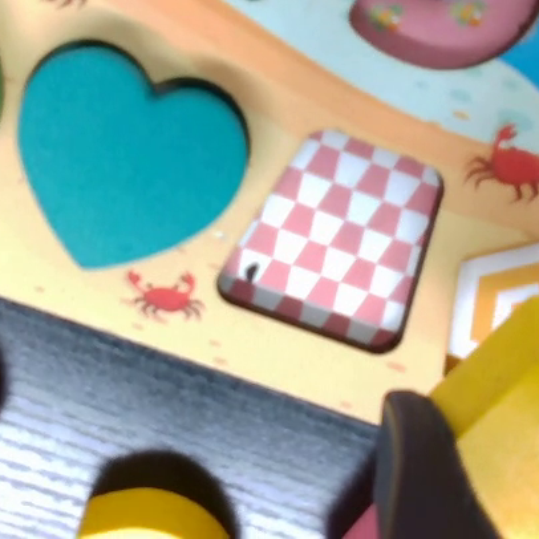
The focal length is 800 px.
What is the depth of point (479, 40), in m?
0.129
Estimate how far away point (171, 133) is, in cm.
12.4
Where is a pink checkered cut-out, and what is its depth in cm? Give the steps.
Position in the image: (335, 240)
Endpoints: (303, 325), (368, 144)
Apparent size = sqrt((368 - 303)^2 + (325 - 144)^2) = 192 px
Actual size: about 3.4 cm
Depth = focal length * actual size / apparent size = 800 * 3.4 / 192 = 14.2 cm
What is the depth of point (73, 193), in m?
0.128
